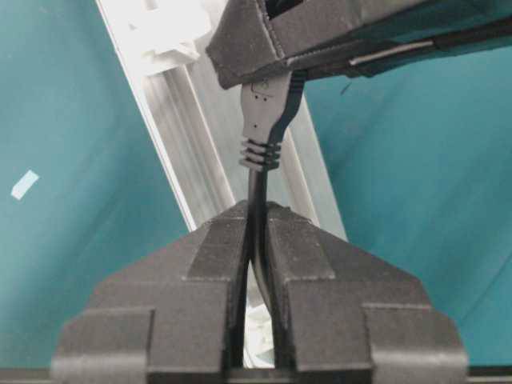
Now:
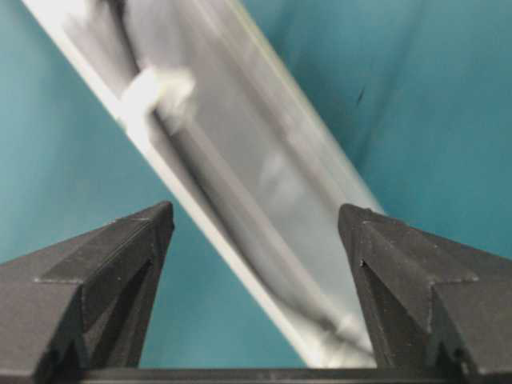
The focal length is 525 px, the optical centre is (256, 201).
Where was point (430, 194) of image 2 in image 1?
[379, 198]
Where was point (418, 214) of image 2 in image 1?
[364, 213]
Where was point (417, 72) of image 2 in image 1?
[400, 81]
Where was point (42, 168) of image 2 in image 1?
[13, 69]
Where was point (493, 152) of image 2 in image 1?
[443, 174]
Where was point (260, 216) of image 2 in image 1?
[227, 178]
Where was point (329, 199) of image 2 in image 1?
[294, 179]
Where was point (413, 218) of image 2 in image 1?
[359, 215]
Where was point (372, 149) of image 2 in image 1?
[341, 141]
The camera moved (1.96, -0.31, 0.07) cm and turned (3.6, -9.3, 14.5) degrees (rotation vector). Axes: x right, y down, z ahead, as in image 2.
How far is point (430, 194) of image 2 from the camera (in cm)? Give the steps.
Match in image 1: (379, 198)
Lens distortion: small
Without the rotation = (379, 198) rotated by (-3.6, 9.3, -14.5) degrees = (472, 188)
Shift in x = 472 - 430 = 42 px
Pixels from centre = 472 - 256 = 216 px
Depth = (focal length × move right - pixels from centre × move ahead) / shift = (525 × 1.96 - 216 × 0.07) / 42 = (1029 - 15.12) / 42 = 1013.88 / 42 = 24.1 cm
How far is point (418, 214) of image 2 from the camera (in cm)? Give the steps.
Match in image 1: (364, 213)
Lens distortion: small
Without the rotation = (364, 213) rotated by (-3.6, 9.3, -14.5) degrees = (460, 207)
Shift in x = 460 - 418 = 42 px
Pixels from centre = 460 - 256 = 204 px
Depth = (focal length × move right - pixels from centre × move ahead) / shift = (525 × 1.96 - 204 × 0.07) / 42 = (1029 - 14.28) / 42 = 1014.72 / 42 = 24.2 cm
